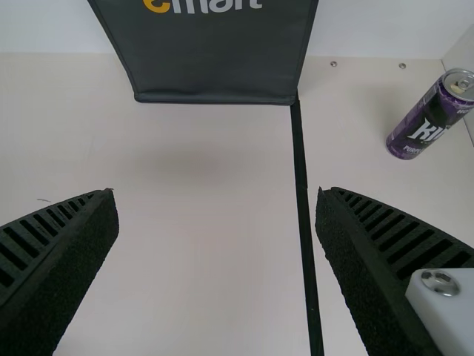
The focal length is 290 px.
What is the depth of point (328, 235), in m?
0.102
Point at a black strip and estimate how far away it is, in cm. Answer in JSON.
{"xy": [298, 144], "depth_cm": 50.3}
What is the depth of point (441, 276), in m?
0.063
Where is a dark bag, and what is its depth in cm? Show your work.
Position in the image: (187, 51)
Opposite edges: (117, 52), (305, 52)
Span in the image = 305 − 117 = 188 px
Physical span ≈ 28.7 cm
Distance = focal length × physical span ÷ span in the image = 290 × 28.7 ÷ 188 = 44.3 cm
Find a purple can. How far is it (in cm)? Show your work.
Position in the image: (448, 100)
Opposite edges: (421, 100), (446, 129)
Span in the image = √((446 − 421)² + (129 − 100)²) = 38 px
Physical span ≈ 5.3 cm
Distance = focal length × physical span ÷ span in the image = 290 × 5.3 ÷ 38 = 40.4 cm
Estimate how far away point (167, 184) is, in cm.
46.8
